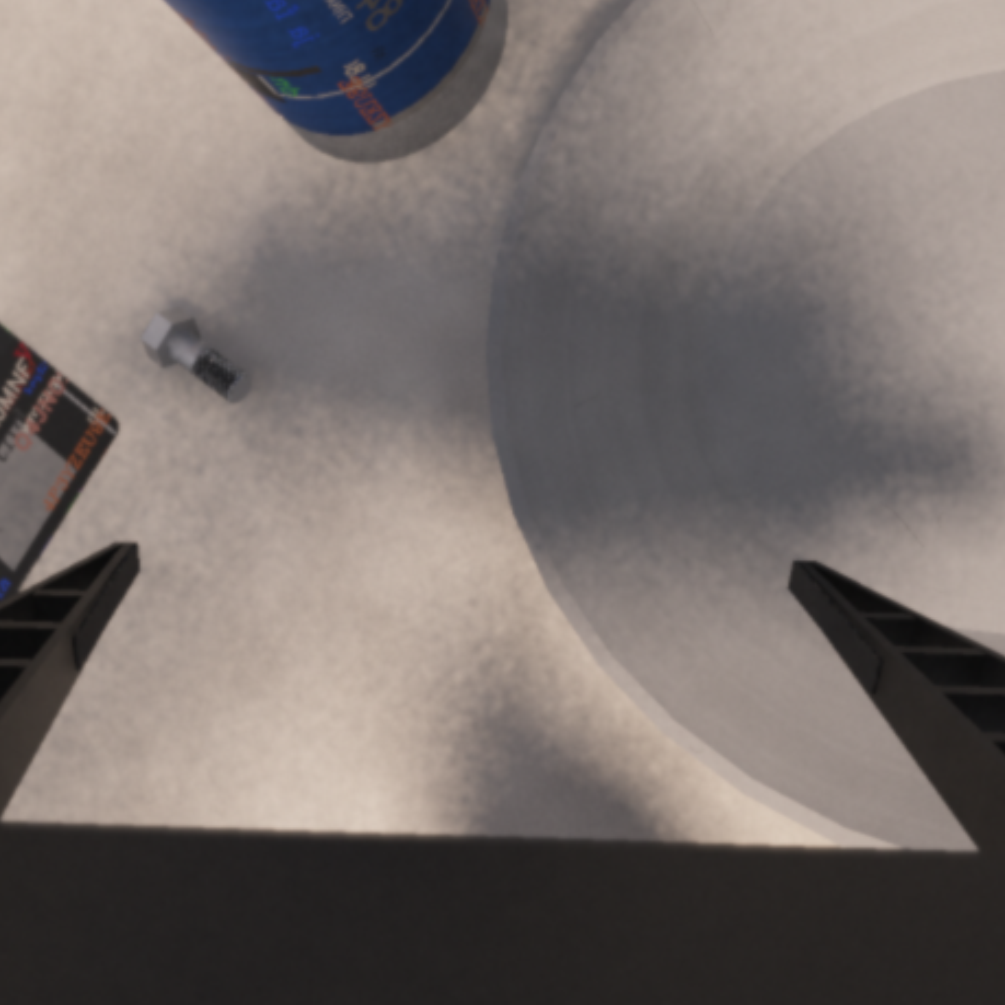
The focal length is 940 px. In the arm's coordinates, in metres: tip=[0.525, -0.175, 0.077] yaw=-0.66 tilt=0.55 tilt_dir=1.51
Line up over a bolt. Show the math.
Bolt: at (187, 349)
Where the gripper would land: (525, 565)
Gap right in the image ≈ -0.078 m
Gap up in the image ≈ 0.048 m
Image right, in the arm's axes = (cos(yaw), sin(yaw)) = (cos(-0.66), sin(-0.66)) = (0.790, -0.613)
Image up, in the arm's axes = (-sin(yaw), cos(yaw)) = (0.613, 0.790)
Move = gap right * image right + gap up * image up = -0.078 * (0.790, -0.613) + 0.048 * (0.613, 0.790) = (-0.032, 0.086) m
New position = tip + move = (0.525, -0.175) + (-0.032, 0.086) = (0.493, -0.089) m
Length of the move = sqrt((-0.032)^2 + 0.086^2) = 0.092 m
Lined up already (within 0.02 m)? 0.092 >= 0.02, so no
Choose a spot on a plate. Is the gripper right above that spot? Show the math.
Plate: at (809, 353)
Where the gripper would land: (525, 565)
Gap right in the image ≈ 0.055 m
Gap up in the image ≈ 0.042 m
Image right, in the arm's axes = (cos(yaw), sin(yaw)) = (cos(-0.66), sin(-0.66)) = (0.790, -0.613)
Image up, in the arm's axes = (-sin(yaw), cos(yaw)) = (0.613, 0.790)
Move = gap right * image right + gap up * image up = 0.055 * (0.790, -0.613) + 0.042 * (0.613, 0.790) = (0.069, -0.001) m
New position = tip + move = (0.525, -0.175) + (0.069, -0.001) = (0.594, -0.176) m
Length of the move = sqrt(0.069^2 + (-0.001)^2) = 0.069 m
Lined up (within 0.02 m)? 0.069 >= 0.02, so no
